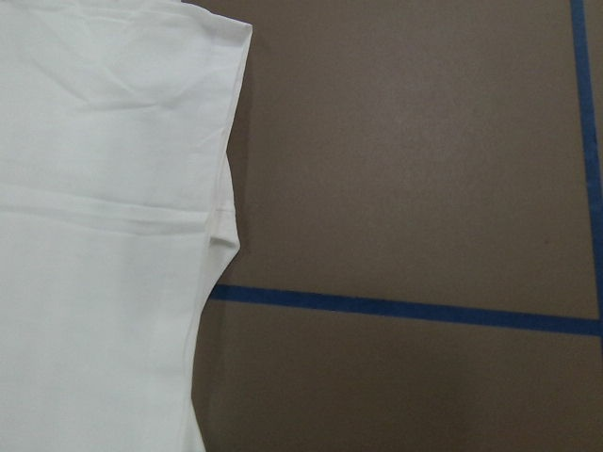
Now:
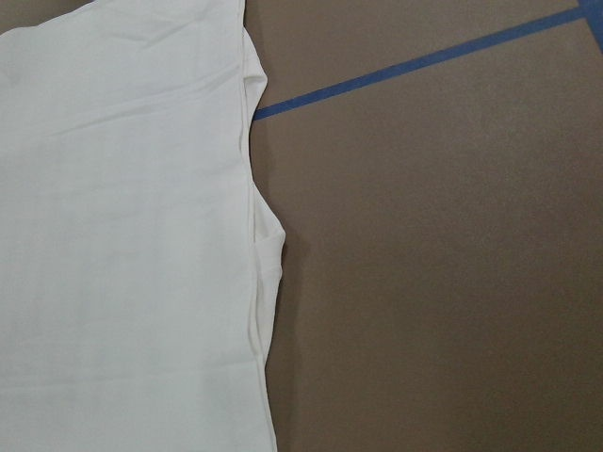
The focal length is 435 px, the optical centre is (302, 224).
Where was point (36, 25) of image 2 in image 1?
out of view
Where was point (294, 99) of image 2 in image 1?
[266, 291]
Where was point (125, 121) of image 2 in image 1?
[35, 226]
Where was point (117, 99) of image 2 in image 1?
[30, 183]
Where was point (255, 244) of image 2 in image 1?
out of view
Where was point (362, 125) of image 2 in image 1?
[341, 368]
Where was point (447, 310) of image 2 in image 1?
out of view
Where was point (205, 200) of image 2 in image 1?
[123, 403]
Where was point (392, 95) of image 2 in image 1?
[384, 339]
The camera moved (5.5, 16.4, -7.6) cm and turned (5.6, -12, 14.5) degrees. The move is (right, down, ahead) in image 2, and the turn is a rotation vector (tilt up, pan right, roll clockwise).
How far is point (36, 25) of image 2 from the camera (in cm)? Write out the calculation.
Same point in image 1: out of view, so can't triangulate
Estimated depth ≈ 52.9 cm
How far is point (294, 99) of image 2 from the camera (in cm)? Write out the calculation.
Same point in image 1: (266, 291)
Lens distortion: small
With the camera's turn undone = (266, 291) rotated by (-5.6, 12, -14.5) degrees = (381, 331)
Shift in y = 331 - 99 = 232 px
Pixels from centre = 331 - 224 = 107 px
Depth = (focal length · move down - pixels from centre · move ahead) / shift = (435 · 16.4 - 107 · (-7.6)) / 232 = (7134 - (-813.2)) / 232 = 7947.2 / 232 = 34.3 cm
